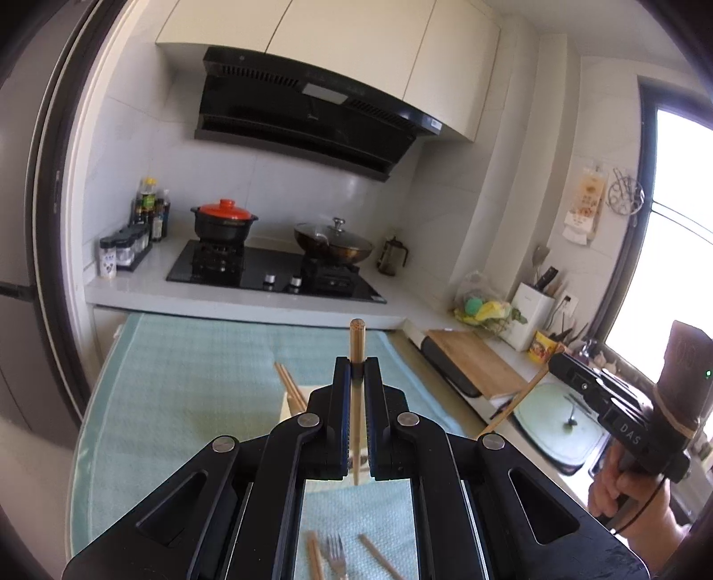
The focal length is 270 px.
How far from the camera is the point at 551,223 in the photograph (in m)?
0.934

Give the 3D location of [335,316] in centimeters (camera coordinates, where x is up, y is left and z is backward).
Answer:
(-6.2, 5.7, -82.0)

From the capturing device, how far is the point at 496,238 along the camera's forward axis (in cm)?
106.6

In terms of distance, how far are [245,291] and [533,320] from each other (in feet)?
3.344

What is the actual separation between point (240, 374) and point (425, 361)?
0.549 metres

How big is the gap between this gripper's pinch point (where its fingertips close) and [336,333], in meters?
0.692

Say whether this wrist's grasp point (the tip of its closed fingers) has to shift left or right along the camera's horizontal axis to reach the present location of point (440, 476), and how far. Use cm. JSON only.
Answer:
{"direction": "right", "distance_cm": 2.1}

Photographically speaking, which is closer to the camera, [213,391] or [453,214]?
[213,391]

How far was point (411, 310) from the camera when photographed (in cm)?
101.8

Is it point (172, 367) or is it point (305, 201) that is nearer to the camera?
point (172, 367)

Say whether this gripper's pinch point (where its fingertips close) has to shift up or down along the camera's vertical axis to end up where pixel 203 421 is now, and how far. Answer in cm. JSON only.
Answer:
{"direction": "down", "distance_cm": 18.7}

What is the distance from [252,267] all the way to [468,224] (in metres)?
0.834

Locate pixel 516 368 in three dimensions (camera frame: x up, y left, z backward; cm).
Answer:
(-24.8, -55.3, -79.9)

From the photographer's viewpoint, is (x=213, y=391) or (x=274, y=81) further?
(x=274, y=81)

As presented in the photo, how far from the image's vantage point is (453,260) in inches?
41.51

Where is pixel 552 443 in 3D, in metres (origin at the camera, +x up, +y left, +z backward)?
(-0.344, -0.460, -0.447)

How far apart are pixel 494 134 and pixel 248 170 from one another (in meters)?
1.039

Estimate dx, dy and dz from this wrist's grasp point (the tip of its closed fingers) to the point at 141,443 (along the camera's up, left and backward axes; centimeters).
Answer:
(-20.3, 34.2, -16.5)

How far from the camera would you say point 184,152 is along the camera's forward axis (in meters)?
0.881

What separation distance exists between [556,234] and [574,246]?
104 millimetres

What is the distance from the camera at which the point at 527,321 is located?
916 mm

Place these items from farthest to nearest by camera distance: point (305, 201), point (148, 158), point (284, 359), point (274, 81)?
point (305, 201) → point (148, 158) → point (274, 81) → point (284, 359)

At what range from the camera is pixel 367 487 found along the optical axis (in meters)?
0.381

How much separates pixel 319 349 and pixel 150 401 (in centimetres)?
44.8

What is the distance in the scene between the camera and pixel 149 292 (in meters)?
0.579

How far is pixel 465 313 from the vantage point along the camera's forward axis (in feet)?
3.370

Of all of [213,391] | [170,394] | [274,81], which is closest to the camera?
[170,394]
